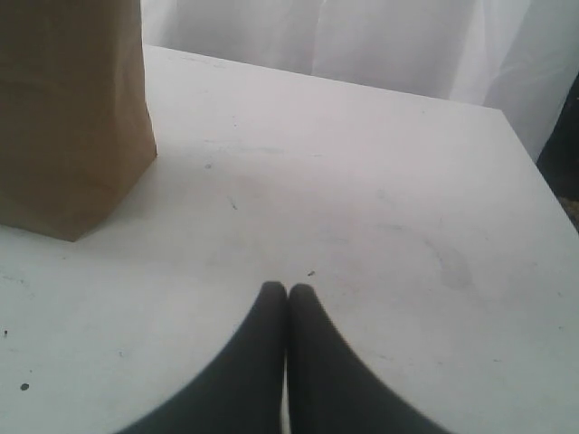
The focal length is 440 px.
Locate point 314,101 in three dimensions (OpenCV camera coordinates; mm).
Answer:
(36, -132, 614)

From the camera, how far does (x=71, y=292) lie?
12.02 inches

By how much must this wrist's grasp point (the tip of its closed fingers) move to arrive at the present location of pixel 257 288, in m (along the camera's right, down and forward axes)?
(-0.022, 0.035, 0.205)

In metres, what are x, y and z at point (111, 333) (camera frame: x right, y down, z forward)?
(-0.111, 0.086, 0.283)

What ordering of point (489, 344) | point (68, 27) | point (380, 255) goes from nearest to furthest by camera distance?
point (68, 27) < point (489, 344) < point (380, 255)

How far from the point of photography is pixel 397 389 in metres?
0.273

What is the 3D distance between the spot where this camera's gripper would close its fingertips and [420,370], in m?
0.201

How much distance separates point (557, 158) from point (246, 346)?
0.784 metres

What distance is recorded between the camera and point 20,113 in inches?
11.00

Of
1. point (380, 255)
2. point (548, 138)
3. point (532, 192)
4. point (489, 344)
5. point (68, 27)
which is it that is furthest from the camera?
point (548, 138)

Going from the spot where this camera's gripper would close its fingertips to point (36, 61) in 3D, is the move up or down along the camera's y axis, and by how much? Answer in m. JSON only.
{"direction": "up", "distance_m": 0.111}

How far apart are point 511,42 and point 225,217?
20.30 inches

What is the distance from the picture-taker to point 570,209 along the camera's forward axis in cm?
67.5

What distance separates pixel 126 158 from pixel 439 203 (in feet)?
0.966

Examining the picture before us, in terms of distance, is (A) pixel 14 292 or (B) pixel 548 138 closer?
(A) pixel 14 292

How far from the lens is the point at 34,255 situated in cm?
32.8

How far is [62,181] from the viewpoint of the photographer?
0.318 meters

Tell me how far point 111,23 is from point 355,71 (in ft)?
1.649

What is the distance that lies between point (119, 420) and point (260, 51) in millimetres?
612

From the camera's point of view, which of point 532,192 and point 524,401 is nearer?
point 524,401

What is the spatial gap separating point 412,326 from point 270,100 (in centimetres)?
37.8

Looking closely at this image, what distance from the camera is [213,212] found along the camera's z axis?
0.392 meters

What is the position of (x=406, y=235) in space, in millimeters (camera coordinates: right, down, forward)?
(105, 34, 396)

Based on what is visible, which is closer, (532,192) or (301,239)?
(301,239)

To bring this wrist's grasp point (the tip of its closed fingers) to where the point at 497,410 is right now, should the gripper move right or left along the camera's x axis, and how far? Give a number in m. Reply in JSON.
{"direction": "right", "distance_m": 0.125}

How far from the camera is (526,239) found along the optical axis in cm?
41.2

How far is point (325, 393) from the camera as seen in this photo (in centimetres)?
7.0
